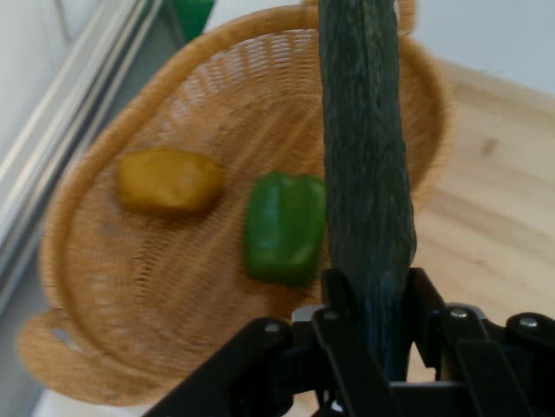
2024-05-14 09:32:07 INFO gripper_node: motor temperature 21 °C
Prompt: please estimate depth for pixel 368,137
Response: The z-distance from the camera to pixel 368,137 is 6.9 inches.

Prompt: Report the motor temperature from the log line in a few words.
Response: 21 °C

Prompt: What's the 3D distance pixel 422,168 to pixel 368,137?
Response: The distance of pixel 422,168 from pixel 368,137 is about 8.9 inches.

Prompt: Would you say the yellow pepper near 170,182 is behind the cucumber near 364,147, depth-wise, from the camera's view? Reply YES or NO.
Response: YES

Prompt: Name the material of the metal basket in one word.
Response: Wicker

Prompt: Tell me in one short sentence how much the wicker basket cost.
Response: I can't tell the basket's price from the photo.

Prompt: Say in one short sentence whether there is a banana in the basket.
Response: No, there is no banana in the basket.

